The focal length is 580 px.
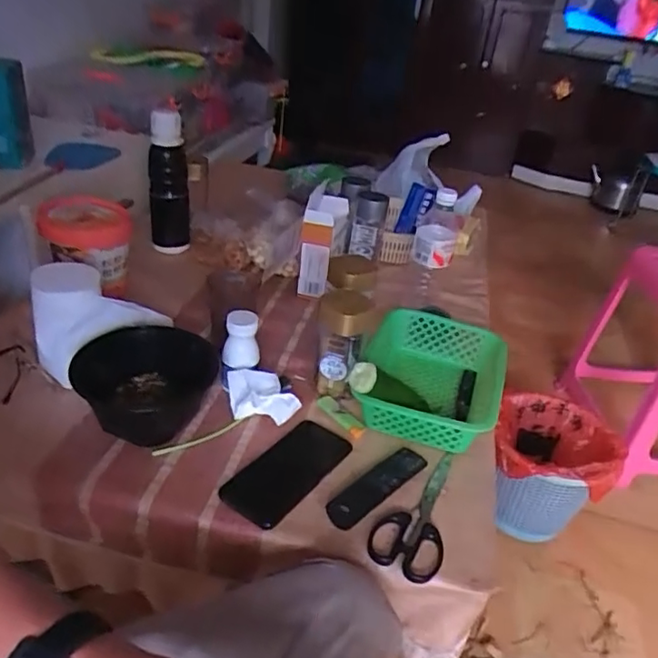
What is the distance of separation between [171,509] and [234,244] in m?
0.597

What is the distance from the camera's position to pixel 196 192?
1177mm

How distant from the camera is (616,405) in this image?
5.159 ft

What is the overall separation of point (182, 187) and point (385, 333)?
47.0 cm

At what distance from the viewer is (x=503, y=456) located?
3.419ft

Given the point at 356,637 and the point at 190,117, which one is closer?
the point at 356,637

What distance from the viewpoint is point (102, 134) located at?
1323 mm

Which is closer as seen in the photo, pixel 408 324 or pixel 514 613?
pixel 408 324

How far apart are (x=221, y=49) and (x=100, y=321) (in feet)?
5.012

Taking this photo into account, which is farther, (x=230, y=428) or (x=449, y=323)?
(x=449, y=323)

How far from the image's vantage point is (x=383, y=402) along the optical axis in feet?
2.258

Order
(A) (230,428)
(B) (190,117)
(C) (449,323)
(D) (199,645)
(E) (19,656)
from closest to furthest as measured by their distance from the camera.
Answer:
(E) (19,656), (D) (199,645), (A) (230,428), (C) (449,323), (B) (190,117)

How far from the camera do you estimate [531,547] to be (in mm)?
1130

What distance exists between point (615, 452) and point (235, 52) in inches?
64.66

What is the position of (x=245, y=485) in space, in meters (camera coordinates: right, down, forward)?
(-0.092, 0.173, 0.634)

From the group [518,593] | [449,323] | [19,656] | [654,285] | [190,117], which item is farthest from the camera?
[190,117]

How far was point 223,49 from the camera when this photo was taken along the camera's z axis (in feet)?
6.395

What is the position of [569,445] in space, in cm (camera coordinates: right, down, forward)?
(48.3, 23.5, 115.6)

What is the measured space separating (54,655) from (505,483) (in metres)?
0.888

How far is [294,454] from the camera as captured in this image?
689mm

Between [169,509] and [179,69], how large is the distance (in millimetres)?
1516

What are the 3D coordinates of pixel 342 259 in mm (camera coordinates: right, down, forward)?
(19, -101, 836)

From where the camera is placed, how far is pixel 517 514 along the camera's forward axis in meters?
1.103
